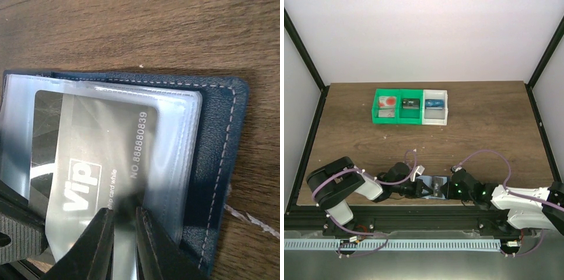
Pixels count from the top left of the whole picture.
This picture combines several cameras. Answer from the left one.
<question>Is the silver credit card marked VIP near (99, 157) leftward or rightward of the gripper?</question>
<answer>left</answer>
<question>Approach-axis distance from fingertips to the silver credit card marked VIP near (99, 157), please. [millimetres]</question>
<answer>roughly 15 mm</answer>
